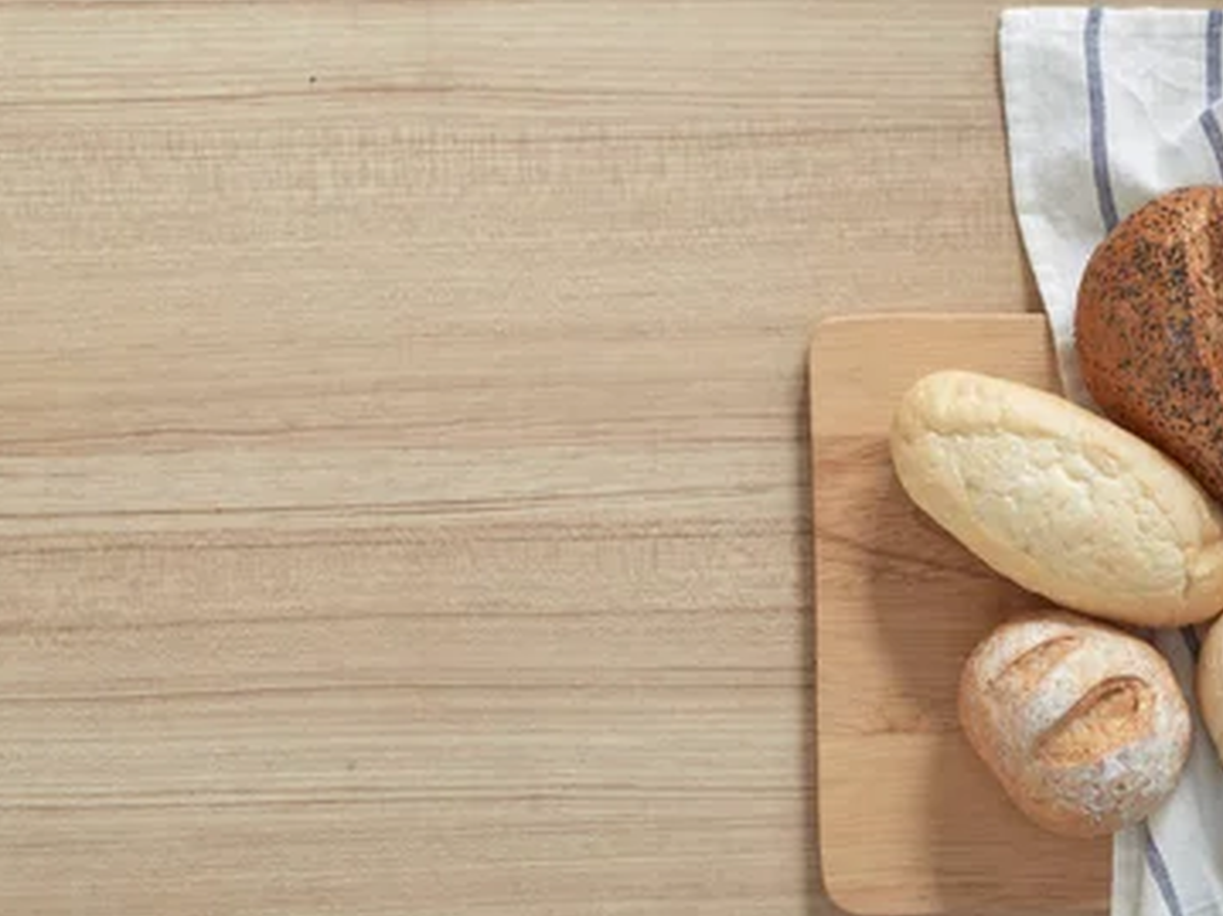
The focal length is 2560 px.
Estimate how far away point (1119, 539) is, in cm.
94.2
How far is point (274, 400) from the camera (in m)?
1.008
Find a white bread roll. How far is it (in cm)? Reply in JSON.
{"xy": [1064, 502], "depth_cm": 94.2}
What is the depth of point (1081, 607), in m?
0.960
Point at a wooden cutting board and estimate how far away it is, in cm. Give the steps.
Pixel: (914, 648)
Endpoints: (880, 321), (941, 907)
Size in the image = sqrt((941 - 880)^2 + (907 - 321)^2) = 589 px
True size: about 23.0 cm
Distance = focal length * true size / size in the image = 2560 * 23.0 / 589 = 100.0 cm
